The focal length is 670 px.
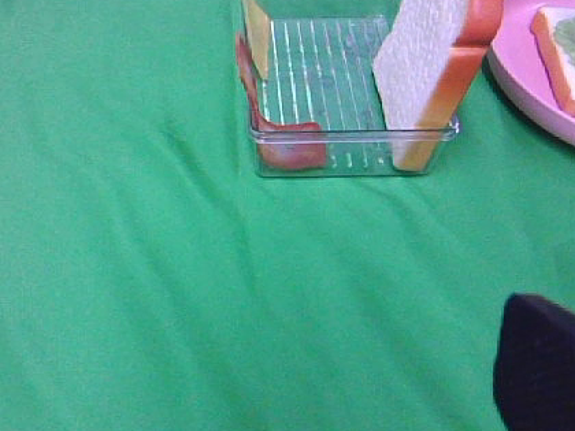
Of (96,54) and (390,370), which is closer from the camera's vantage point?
(390,370)

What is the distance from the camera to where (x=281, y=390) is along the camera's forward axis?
0.372 metres

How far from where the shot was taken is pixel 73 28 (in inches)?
20.96

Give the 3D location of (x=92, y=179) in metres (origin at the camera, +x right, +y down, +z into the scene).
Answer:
(-0.131, -0.024, 0.443)

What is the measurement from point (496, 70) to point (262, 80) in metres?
0.175

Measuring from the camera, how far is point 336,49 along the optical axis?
0.541 m

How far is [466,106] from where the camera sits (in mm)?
514

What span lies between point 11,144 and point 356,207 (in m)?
0.241

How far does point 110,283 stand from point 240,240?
0.276 feet

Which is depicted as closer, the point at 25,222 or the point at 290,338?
the point at 290,338

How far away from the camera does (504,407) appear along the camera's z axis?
4.95 inches

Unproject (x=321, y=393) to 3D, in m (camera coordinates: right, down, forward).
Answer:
(0.017, 0.095, 0.373)

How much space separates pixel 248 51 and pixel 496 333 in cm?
25.9

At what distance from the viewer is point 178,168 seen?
0.455 metres

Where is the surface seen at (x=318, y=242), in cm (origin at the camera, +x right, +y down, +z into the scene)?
(1.9, 1.7, 43.0)

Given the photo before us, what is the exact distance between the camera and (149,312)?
391mm

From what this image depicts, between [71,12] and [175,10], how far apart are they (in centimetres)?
8.7

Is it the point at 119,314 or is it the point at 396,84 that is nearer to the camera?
the point at 119,314

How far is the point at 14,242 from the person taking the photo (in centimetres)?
41.0

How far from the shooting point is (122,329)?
38.3 cm

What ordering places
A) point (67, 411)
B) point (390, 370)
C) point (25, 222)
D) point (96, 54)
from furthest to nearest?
point (96, 54)
point (25, 222)
point (390, 370)
point (67, 411)

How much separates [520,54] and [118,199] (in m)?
0.334

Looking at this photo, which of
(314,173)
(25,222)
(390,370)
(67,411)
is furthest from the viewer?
(314,173)
